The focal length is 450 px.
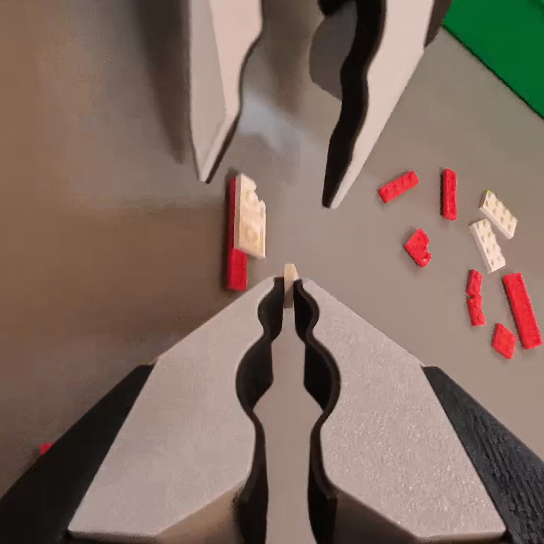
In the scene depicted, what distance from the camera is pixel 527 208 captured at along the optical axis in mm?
325

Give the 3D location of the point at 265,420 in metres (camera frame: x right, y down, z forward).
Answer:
(-0.003, 0.060, 0.174)

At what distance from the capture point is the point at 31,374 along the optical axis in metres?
0.140

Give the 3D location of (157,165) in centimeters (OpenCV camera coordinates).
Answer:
(-4.4, -4.0, 18.6)

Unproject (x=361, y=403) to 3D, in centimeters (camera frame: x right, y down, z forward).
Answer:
(1.7, 2.6, 8.4)

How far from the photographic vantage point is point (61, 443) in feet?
0.254

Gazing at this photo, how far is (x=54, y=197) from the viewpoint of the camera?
16.2 centimetres

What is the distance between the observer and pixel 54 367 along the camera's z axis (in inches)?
5.67

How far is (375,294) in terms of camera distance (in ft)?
0.738

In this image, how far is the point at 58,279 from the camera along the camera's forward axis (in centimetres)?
15.4

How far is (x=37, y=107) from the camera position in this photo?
17.0 centimetres

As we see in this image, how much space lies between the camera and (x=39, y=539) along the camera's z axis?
0.201 feet
